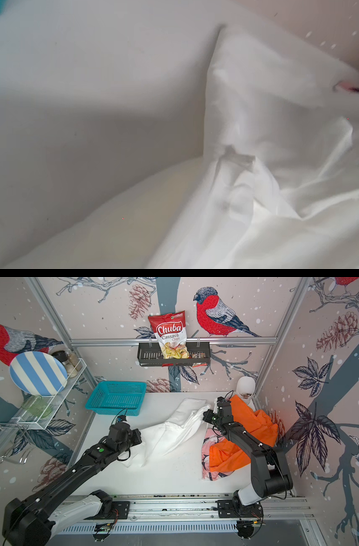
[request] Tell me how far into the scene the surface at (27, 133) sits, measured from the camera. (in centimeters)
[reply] 25.2 centimeters
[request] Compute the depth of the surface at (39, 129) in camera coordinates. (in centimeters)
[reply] 26.0 centimeters
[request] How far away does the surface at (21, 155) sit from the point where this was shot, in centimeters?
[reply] 24.1 centimeters
